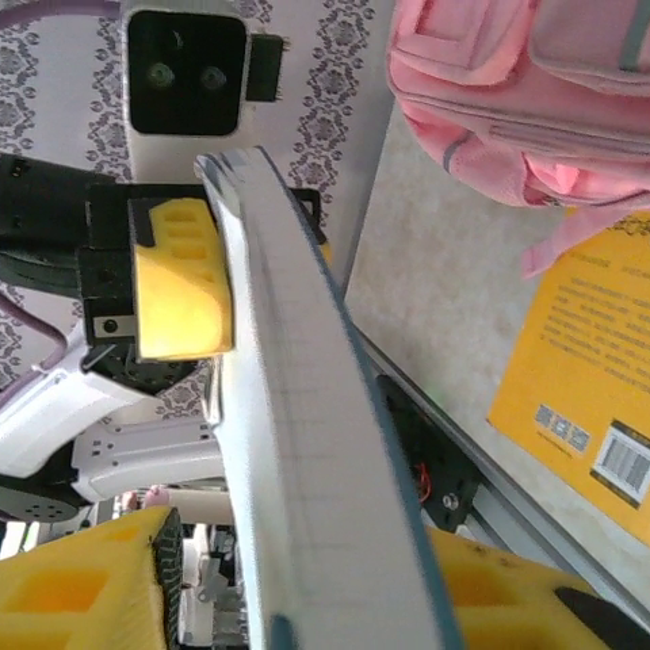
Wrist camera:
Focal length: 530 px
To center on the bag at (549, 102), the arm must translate right.
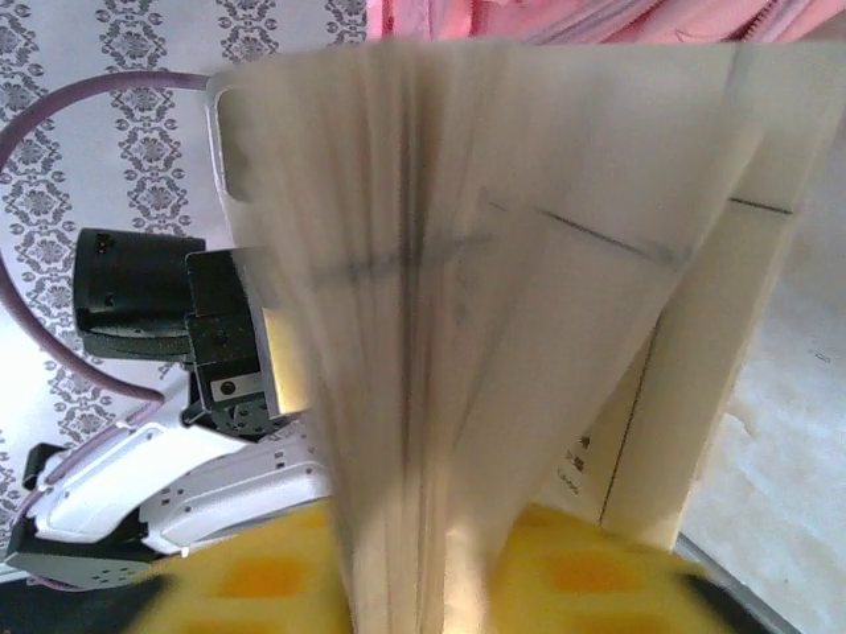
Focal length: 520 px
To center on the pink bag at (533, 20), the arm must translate right.
